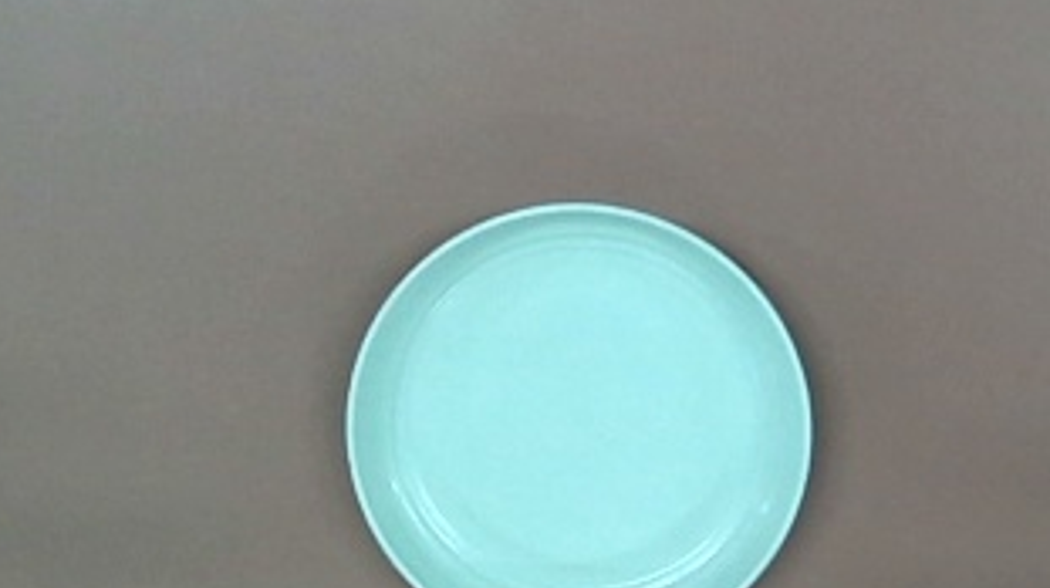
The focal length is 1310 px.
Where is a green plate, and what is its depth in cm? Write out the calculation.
Location: (579, 427)
Endpoints: (346, 429), (808, 429)
Apparent span = 808 - 346 = 462 px
Actual span ≈ 19.8 cm
Depth = focal length × actual span / apparent span = 1310 × 19.8 / 462 = 56.1 cm
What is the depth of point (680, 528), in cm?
58.5
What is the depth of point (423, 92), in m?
0.562
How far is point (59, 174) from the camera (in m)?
0.569
